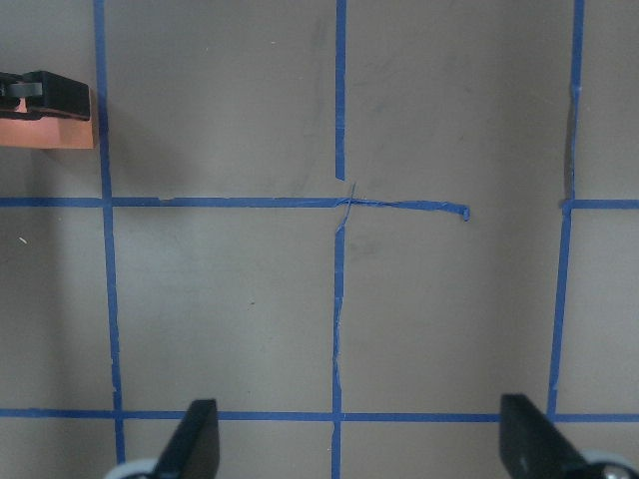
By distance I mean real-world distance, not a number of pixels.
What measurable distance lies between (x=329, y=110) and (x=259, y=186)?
108mm

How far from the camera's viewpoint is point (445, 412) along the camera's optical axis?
1.711ft

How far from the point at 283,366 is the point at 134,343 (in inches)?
6.56

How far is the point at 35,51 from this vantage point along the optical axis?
0.473 m

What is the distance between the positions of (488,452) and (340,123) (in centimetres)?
40.5

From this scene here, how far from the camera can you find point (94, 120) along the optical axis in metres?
0.481

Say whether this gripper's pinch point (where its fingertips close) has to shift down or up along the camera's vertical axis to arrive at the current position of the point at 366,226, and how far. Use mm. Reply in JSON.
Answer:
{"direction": "up", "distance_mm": 74}

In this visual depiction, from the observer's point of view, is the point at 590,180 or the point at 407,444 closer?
the point at 590,180

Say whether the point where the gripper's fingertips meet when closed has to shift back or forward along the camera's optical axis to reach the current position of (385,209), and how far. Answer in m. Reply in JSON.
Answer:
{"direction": "forward", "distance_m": 0.331}

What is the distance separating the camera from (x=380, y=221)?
1.618 feet

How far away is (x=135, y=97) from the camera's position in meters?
0.478

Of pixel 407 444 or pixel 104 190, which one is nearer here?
pixel 104 190

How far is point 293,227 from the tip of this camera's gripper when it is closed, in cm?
34.5

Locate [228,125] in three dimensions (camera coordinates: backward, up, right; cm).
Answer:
(-48.1, 12.0, -9.6)

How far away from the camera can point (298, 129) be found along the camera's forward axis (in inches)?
18.94

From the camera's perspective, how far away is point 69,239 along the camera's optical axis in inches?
19.60

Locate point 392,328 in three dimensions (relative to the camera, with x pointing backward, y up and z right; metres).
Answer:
(-0.509, -0.096, 0.079)

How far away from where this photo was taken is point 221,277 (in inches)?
19.79

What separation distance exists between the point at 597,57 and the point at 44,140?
0.546m

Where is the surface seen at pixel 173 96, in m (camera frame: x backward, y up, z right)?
(-0.477, 0.149, -0.152)

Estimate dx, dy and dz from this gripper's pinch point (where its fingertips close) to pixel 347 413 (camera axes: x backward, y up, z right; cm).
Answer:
(-36.2, -13.7, 1.9)

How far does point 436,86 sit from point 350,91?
0.088m

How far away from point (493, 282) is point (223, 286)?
0.293m

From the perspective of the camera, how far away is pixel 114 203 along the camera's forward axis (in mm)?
492
